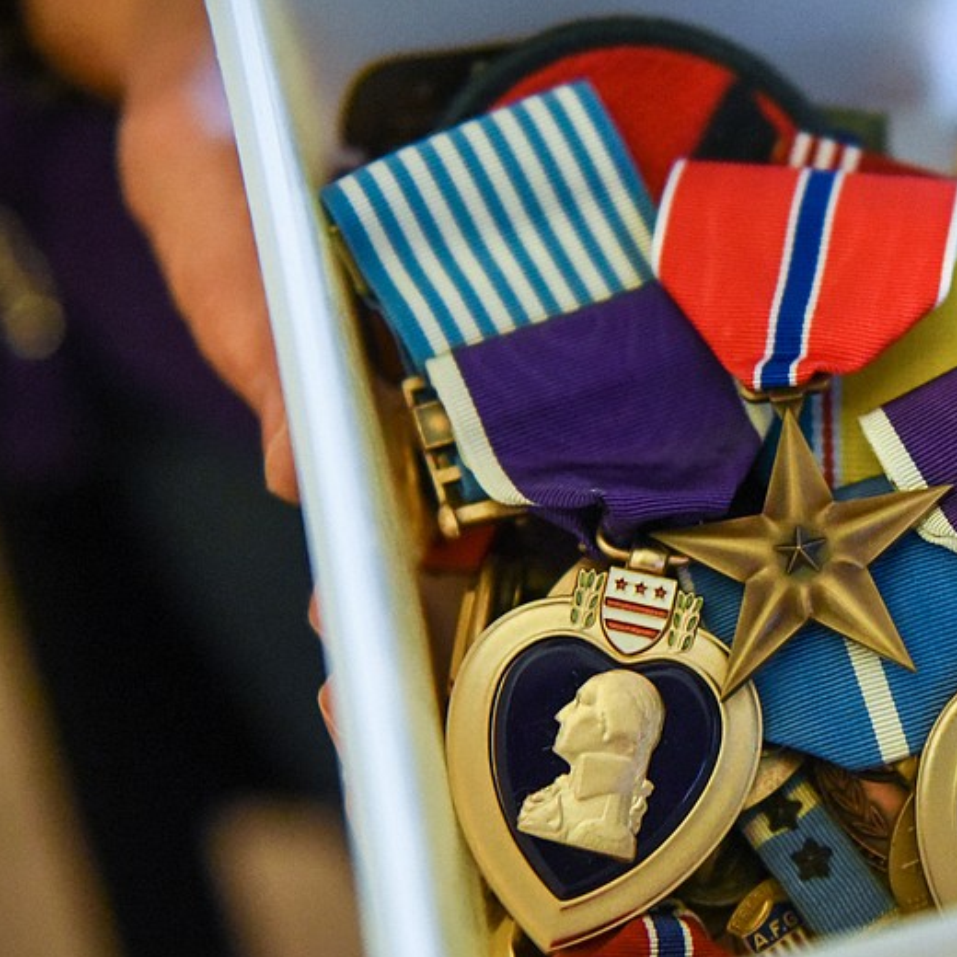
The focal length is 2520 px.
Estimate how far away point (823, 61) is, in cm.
34.1
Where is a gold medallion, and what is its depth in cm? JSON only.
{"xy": [597, 749], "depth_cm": 27.8}
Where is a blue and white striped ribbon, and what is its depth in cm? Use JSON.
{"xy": [497, 219], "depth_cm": 30.4}
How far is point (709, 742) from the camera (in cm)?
28.4
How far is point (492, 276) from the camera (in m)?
0.303
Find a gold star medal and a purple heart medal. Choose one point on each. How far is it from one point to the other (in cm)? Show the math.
Gold star medal: pixel (788, 335), depth ≈ 29.7 cm
Purple heart medal: pixel (613, 652), depth ≈ 28.5 cm
Difference in the image plane ≈ 4.1 cm
Depth difference = 29.7 − 28.5 = 1.2 cm
Distance = √(difference in the image plane² + depth difference²) = √(4.1² + 1.2²) = 4.3 cm
